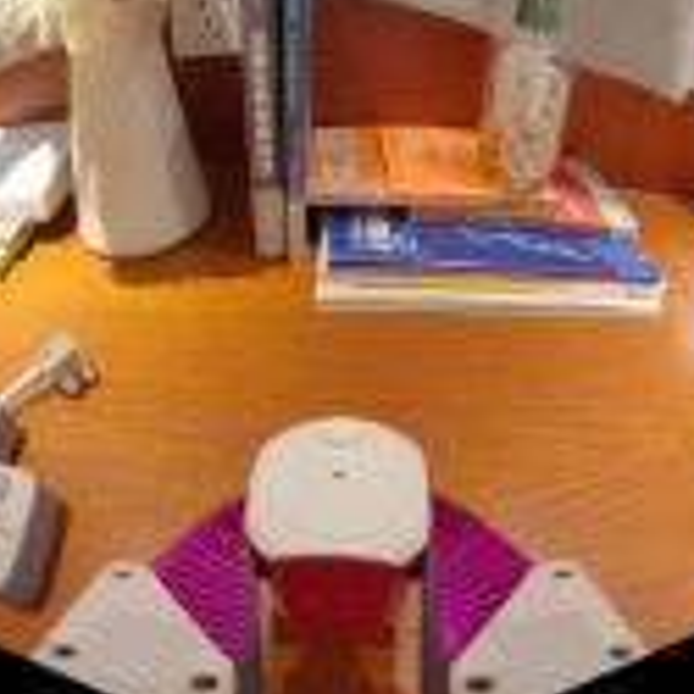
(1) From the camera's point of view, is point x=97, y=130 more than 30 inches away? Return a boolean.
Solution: False
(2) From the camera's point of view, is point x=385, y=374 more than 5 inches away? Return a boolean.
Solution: True
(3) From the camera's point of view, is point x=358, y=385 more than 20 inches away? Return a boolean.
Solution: False
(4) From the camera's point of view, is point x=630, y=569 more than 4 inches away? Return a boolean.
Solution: True
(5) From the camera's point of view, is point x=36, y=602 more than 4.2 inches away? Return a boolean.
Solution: True
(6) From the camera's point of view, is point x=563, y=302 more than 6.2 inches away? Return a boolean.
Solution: True
